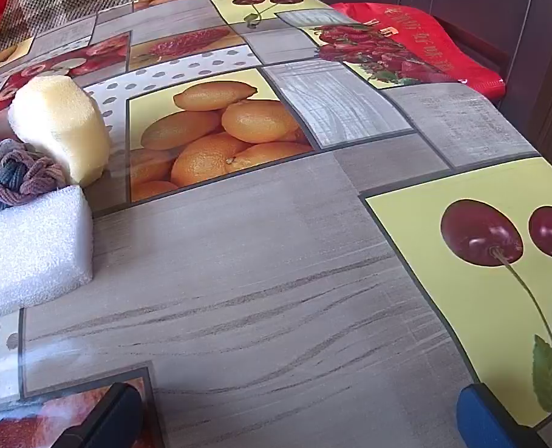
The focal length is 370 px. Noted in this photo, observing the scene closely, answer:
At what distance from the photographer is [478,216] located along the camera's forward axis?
0.154 m

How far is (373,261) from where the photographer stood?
14.1 cm

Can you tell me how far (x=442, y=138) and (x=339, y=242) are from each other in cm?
10.0

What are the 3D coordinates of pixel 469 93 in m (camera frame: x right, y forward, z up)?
(0.131, 0.226, 0.096)

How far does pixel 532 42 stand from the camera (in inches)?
15.01

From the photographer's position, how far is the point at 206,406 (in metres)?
0.105

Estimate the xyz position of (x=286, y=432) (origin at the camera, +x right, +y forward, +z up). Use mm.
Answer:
(3, 98, -61)

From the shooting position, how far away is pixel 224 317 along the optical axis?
128 millimetres

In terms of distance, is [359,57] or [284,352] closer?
[284,352]

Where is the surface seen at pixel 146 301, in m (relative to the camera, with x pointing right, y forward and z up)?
(-0.049, 0.134, -0.028)

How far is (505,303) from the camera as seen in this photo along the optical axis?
0.123 m

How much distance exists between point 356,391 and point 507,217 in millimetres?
113

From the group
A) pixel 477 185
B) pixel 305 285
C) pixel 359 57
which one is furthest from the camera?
pixel 359 57

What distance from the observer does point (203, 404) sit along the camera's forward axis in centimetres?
10.5

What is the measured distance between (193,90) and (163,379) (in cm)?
20.1

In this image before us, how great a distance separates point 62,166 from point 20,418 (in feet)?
0.372

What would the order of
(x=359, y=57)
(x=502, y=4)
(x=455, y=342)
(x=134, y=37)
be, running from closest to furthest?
(x=455, y=342) → (x=359, y=57) → (x=134, y=37) → (x=502, y=4)

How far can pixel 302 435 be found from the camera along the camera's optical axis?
97 mm

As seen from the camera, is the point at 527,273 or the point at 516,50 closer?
the point at 527,273

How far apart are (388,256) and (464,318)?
3.9 cm

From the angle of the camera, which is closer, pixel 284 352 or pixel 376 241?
pixel 284 352

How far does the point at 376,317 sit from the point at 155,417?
82mm

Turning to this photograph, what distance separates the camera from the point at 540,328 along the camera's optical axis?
0.371ft
